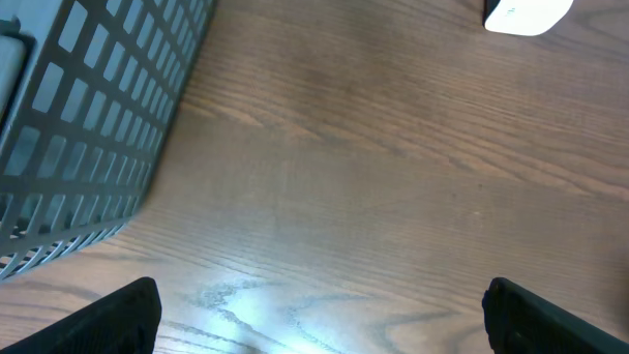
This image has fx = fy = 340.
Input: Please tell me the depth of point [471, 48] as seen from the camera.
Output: 45 cm from the camera.
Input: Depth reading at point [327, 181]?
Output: It's about 42 cm away.
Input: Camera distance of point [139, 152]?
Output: The camera is 32 cm from point [139, 152].
